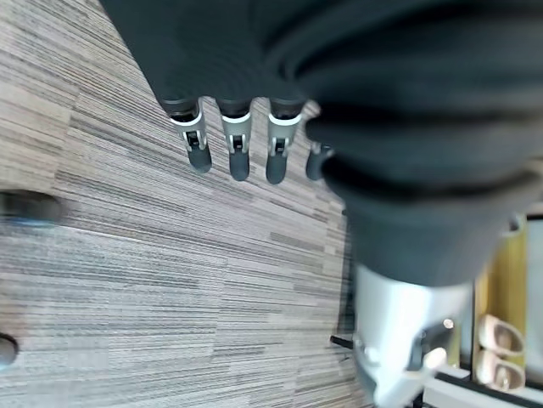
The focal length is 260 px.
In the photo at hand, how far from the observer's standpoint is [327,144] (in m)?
0.075

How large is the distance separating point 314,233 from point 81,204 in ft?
2.384

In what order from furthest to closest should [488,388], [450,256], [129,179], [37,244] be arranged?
[488,388] → [129,179] → [37,244] → [450,256]

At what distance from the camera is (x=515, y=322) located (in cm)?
85.9

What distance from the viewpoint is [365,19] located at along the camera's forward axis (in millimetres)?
45

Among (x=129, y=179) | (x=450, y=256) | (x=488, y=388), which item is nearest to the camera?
(x=450, y=256)

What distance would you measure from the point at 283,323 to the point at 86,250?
0.612 metres

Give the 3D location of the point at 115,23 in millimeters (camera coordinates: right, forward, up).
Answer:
(-38, 62, 47)

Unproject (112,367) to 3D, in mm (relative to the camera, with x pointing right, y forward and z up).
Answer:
(-352, 568, -313)

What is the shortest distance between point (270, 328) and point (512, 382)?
722 mm

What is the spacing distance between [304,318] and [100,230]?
0.702 m

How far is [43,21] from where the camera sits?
504 millimetres

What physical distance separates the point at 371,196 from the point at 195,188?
69.0 centimetres

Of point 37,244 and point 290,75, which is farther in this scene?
point 37,244

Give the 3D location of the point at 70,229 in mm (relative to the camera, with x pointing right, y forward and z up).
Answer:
(-410, 528, -16)

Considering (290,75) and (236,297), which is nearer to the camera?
(290,75)

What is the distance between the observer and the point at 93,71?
0.559 meters

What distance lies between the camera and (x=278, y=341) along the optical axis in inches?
34.60

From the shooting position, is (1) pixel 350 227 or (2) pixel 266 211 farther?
(2) pixel 266 211

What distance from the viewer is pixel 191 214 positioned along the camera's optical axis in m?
0.698

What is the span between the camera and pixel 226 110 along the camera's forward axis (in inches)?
5.11

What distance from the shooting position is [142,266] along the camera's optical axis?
615mm

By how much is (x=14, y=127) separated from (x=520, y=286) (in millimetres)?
1388
